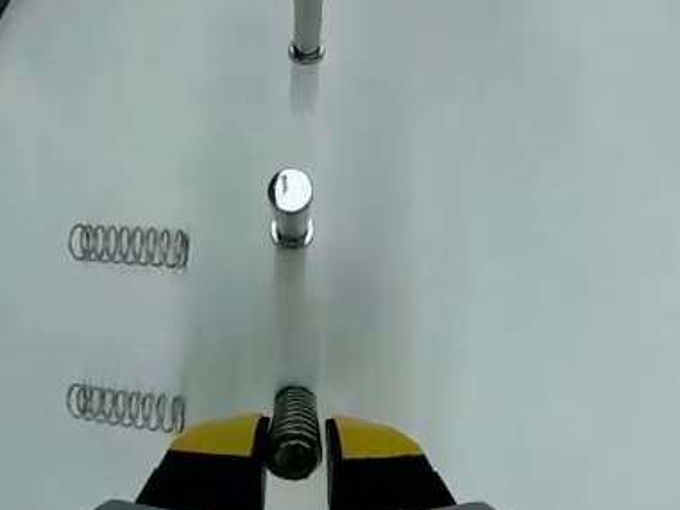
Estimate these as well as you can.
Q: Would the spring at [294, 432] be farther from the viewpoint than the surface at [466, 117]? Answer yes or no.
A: no
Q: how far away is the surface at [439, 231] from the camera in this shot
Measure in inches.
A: Close to 6.2in.
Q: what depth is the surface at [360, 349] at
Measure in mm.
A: Estimated at 147mm.
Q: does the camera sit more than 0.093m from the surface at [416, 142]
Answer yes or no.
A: yes
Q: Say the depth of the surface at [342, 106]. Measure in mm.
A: About 159mm from the camera.
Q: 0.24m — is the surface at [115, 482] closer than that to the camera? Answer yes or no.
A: yes
